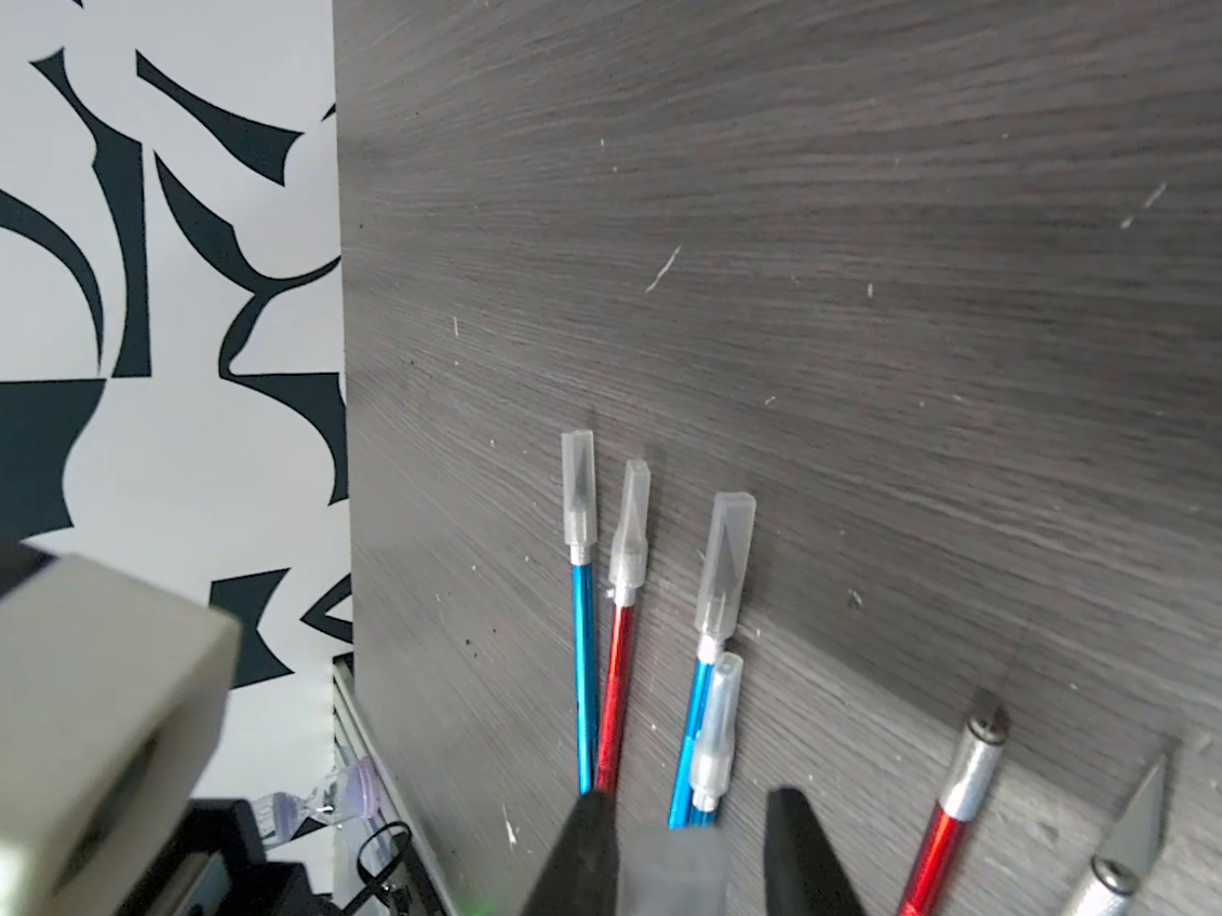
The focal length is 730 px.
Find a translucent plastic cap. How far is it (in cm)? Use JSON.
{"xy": [728, 549], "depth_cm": 21.0}
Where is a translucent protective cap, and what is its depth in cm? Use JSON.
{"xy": [577, 445], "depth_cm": 27.4}
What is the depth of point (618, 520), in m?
0.267
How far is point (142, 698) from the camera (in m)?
0.072
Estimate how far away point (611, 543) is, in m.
0.270
